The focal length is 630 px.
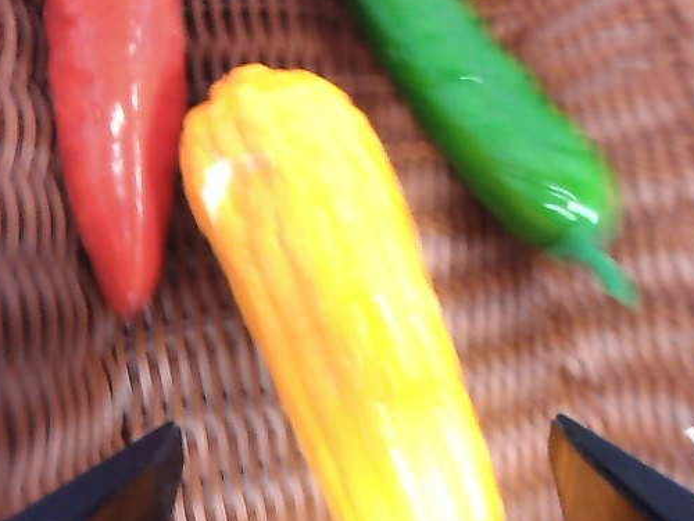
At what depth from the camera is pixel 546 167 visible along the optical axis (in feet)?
0.550

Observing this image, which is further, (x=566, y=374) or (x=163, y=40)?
(x=566, y=374)

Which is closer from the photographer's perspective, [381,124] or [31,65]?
[31,65]

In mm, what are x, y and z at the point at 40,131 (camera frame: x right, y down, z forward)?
(-72, -30, 153)

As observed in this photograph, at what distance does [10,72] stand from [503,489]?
0.171 m

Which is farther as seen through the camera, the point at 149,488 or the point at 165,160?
the point at 165,160

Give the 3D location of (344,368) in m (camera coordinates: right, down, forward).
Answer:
(0.000, 0.024, 0.138)

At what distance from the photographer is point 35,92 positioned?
0.505 ft

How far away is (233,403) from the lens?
176 millimetres

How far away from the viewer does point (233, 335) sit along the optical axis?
0.584 feet

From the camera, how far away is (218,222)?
0.481 ft

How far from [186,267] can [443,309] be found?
0.076 metres

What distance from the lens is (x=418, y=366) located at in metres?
0.140

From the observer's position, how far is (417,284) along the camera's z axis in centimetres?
14.5

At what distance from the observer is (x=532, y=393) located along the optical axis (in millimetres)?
192

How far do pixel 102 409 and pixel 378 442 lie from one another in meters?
0.074

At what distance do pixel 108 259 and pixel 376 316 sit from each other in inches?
2.68

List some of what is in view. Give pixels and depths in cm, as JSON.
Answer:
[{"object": "corn", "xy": [346, 368], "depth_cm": 13.8}]
